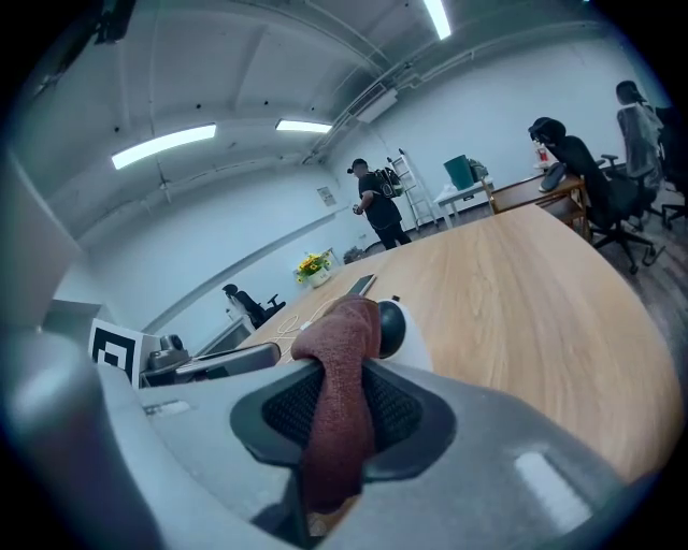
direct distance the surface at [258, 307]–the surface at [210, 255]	1.2 m
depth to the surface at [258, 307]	2.2 m
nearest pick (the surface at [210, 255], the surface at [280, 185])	the surface at [210, 255]
